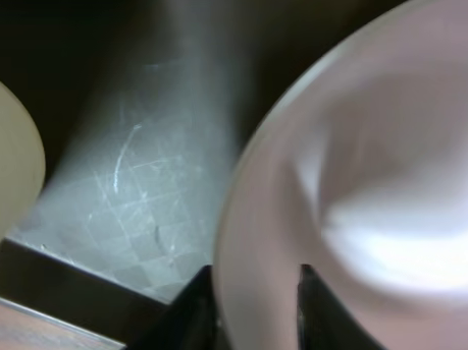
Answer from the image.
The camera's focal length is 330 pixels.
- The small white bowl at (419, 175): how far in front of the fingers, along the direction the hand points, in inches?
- 0.9 inches.
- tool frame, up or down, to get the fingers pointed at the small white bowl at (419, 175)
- Up.
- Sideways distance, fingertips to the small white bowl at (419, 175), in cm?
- Right 5.2 centimeters.
